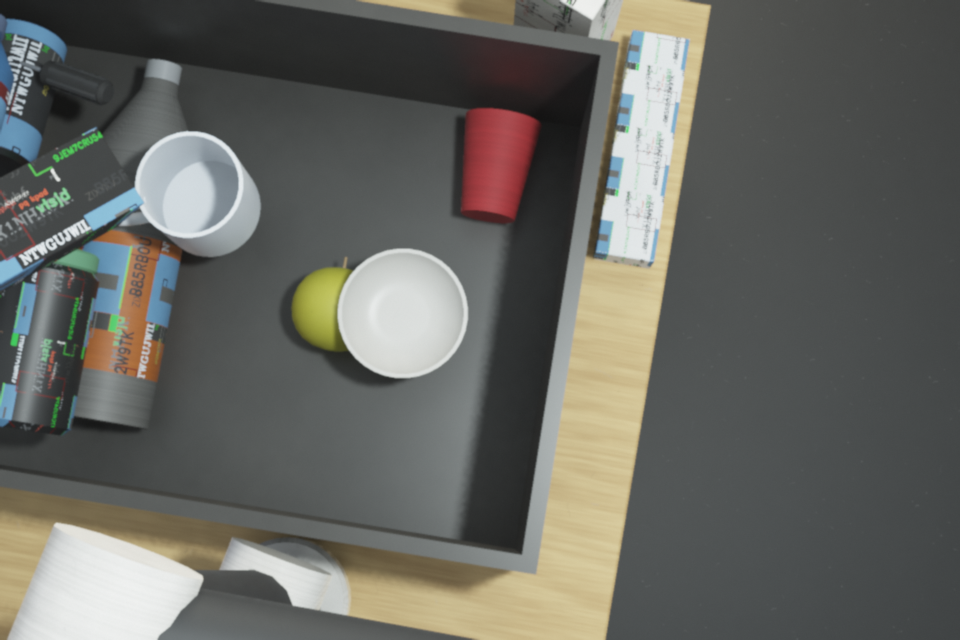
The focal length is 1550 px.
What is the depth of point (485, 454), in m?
1.339
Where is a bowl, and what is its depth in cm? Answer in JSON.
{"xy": [402, 313], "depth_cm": 128.8}
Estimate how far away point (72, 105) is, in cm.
137.7
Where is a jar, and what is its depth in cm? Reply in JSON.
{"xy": [46, 343], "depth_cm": 119.4}
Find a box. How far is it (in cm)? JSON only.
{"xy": [641, 149], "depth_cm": 133.9}
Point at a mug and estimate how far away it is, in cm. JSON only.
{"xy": [197, 194], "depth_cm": 128.3}
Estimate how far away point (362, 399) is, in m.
1.345
